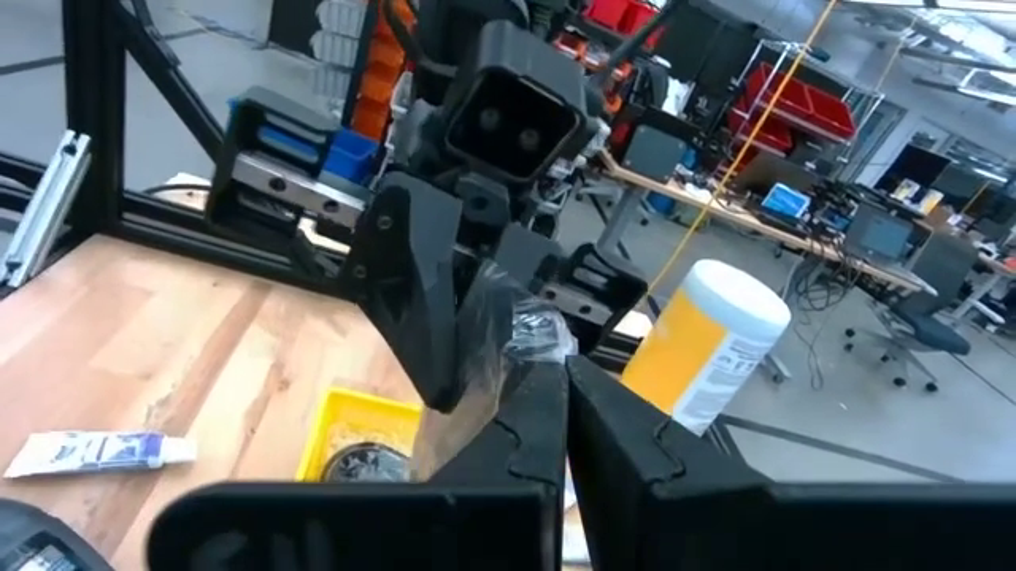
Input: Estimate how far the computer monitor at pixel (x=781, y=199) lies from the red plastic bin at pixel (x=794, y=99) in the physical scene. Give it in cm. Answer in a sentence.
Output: Measured point to point, the red plastic bin at pixel (x=794, y=99) and the computer monitor at pixel (x=781, y=199) are 267.0 cm apart.
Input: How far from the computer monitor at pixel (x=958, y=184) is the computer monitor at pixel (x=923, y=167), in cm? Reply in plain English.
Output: Straight-line distance, the computer monitor at pixel (x=923, y=167) to the computer monitor at pixel (x=958, y=184): 30.8 cm.
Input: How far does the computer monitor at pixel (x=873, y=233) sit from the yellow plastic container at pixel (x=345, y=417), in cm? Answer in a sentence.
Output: The straight-line distance between the yellow plastic container at pixel (x=345, y=417) and the computer monitor at pixel (x=873, y=233) is 314.5 cm.
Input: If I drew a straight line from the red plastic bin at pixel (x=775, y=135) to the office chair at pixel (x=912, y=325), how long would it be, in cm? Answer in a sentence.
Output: The distance from the red plastic bin at pixel (x=775, y=135) to the office chair at pixel (x=912, y=325) is 216.1 cm.
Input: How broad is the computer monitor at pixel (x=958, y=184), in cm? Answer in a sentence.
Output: The width of the computer monitor at pixel (x=958, y=184) is 35.1 cm.
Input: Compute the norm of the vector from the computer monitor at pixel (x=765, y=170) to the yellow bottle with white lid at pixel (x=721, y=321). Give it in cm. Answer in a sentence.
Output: The distance of the computer monitor at pixel (x=765, y=170) from the yellow bottle with white lid at pixel (x=721, y=321) is about 261.3 cm.
